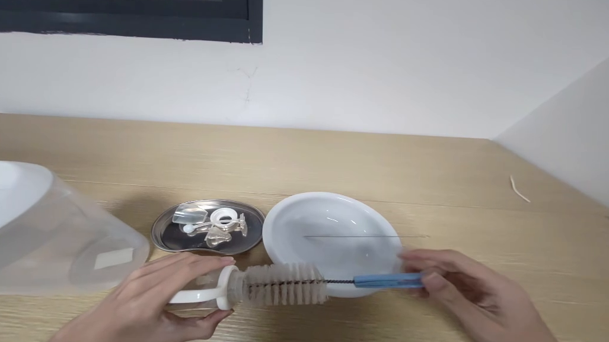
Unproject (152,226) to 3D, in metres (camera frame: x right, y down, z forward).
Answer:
(-0.263, 0.127, 0.264)

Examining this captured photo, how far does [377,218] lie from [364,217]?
0.064 feet

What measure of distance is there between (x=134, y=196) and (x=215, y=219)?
201 millimetres

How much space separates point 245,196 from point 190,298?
260 millimetres

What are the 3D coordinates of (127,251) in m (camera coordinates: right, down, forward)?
(-0.281, 0.169, 0.230)

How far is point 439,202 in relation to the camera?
1.536 feet

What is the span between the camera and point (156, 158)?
1.462 ft

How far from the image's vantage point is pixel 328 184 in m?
0.453

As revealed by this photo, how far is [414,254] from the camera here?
0.701 ft

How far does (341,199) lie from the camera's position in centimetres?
32.3

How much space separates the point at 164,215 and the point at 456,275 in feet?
1.378

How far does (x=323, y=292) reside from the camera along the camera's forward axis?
18.3 centimetres

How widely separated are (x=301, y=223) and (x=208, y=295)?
179 millimetres

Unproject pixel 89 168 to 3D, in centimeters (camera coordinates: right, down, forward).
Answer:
(-57.3, -1.3, 39.3)

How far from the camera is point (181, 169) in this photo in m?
0.427

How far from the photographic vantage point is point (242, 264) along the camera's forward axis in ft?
0.858

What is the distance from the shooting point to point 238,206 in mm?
328
